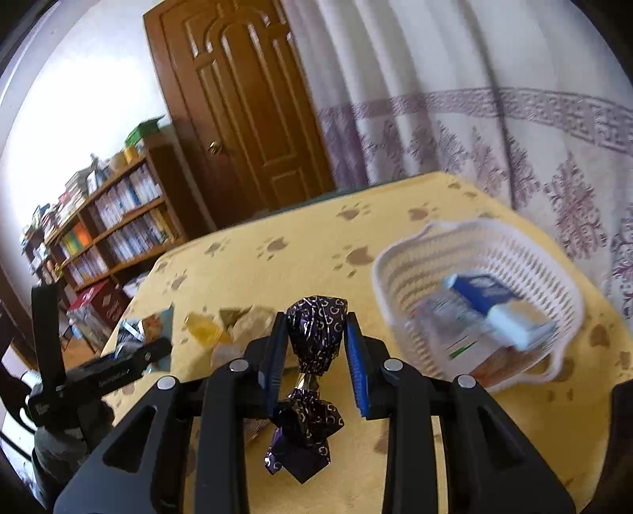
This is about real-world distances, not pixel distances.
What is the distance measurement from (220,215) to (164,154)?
514mm

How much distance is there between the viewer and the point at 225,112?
105.6 cm

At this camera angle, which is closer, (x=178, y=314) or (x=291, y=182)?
(x=178, y=314)

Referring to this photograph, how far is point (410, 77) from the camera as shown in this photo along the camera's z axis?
0.45 m

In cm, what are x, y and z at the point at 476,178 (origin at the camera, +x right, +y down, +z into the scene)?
(33.6, -16.8, 40.2)

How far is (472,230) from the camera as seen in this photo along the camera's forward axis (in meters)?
0.21

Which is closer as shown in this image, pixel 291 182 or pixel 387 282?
pixel 387 282

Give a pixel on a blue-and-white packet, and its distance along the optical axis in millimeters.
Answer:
(490, 300), 169 millimeters

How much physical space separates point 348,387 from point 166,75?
160.0 centimetres

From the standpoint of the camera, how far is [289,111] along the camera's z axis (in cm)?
107.7

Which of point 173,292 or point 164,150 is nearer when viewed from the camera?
point 173,292

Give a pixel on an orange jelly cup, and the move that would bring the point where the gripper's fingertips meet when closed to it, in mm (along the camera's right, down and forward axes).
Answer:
(204, 327), offset (-133, 45, 134)

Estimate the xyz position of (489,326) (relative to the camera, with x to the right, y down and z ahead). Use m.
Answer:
(0.143, 0.055, 0.156)

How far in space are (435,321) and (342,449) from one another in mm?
130

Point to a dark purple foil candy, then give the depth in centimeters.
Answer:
(314, 336), 10.9 centimeters

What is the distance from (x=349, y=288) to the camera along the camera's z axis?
0.30m

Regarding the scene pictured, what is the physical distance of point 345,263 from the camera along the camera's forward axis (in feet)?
1.12

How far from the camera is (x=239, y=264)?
42.7cm

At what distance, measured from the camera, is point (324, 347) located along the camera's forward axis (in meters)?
0.11

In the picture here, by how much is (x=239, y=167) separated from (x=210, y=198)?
26.4 centimetres
